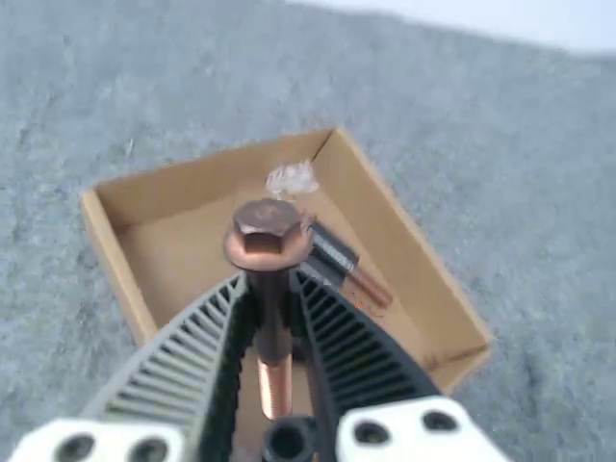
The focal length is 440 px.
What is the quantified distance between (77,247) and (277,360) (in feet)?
0.629

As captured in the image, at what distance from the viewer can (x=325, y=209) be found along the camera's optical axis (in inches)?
13.32

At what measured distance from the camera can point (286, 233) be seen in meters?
0.101

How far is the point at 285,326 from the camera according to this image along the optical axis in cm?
12.5

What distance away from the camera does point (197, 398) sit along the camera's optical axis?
85 millimetres

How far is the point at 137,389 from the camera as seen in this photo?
8.7cm

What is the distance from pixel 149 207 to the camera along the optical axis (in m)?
0.278

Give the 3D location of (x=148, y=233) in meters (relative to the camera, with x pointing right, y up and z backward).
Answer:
(-0.098, -0.003, -0.285)

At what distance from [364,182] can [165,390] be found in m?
0.251

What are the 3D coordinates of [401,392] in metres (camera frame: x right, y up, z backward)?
(0.020, -0.032, -0.084)

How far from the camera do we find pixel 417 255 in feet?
0.991

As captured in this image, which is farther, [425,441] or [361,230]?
[361,230]

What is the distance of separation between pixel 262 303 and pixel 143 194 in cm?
17.9

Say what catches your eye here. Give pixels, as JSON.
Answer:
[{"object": "cardboard box", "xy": [116, 250]}]

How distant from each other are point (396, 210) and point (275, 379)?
0.616ft

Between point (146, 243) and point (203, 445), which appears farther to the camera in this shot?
point (146, 243)

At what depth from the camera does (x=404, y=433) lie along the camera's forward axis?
0.072 metres

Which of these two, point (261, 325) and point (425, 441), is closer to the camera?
point (425, 441)
